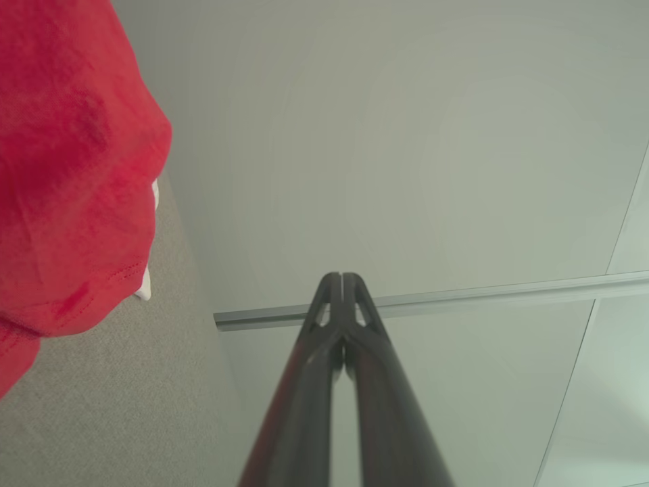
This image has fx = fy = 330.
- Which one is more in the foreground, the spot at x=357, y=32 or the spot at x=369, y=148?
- The spot at x=357, y=32.
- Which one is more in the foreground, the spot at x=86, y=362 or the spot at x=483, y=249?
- The spot at x=86, y=362.
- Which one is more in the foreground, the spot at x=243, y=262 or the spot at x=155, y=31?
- The spot at x=155, y=31.
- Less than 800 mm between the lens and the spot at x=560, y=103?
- Yes.
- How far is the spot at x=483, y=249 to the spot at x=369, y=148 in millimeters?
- 335 mm.
